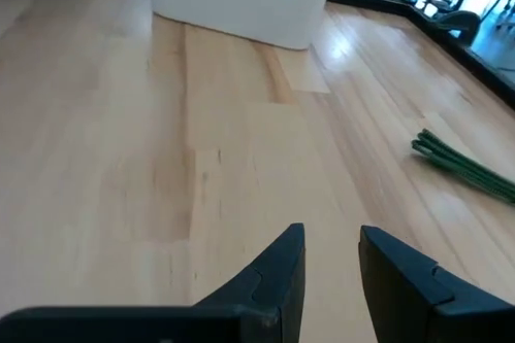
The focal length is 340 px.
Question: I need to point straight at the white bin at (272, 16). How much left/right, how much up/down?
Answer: Left by 1.7 in; up by 3.6 in.

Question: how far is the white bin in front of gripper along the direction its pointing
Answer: 11.1 in.

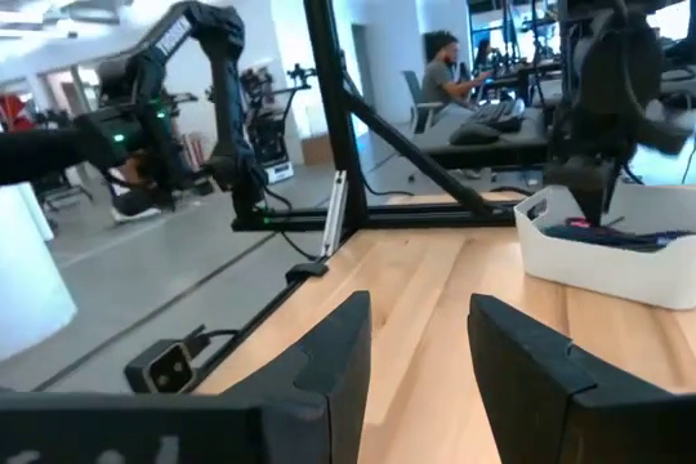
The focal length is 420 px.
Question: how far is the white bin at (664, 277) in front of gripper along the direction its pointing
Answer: 9.9 in.

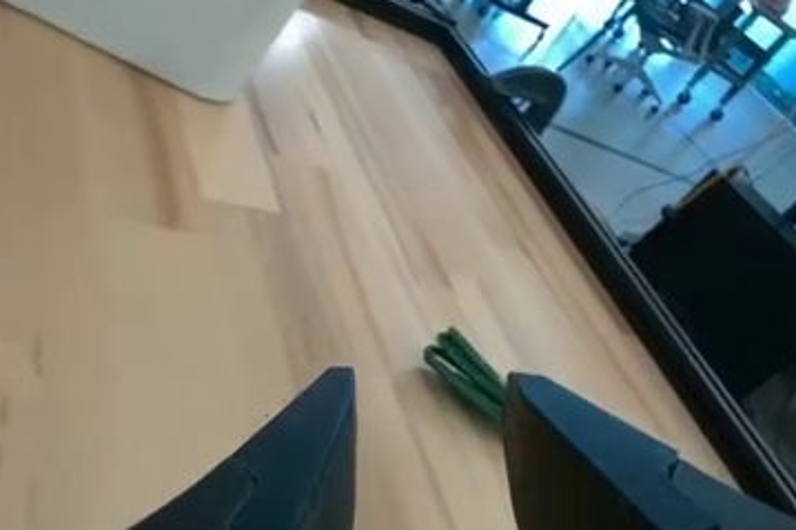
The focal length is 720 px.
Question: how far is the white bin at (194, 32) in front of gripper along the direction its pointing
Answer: 10.7 in.

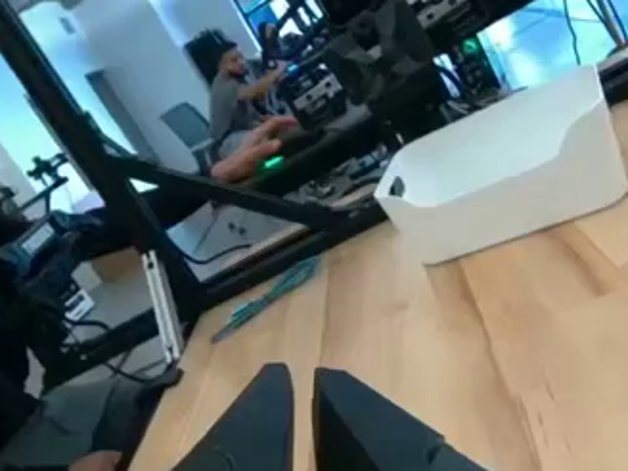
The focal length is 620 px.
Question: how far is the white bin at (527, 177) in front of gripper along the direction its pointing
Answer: 14.9 in.

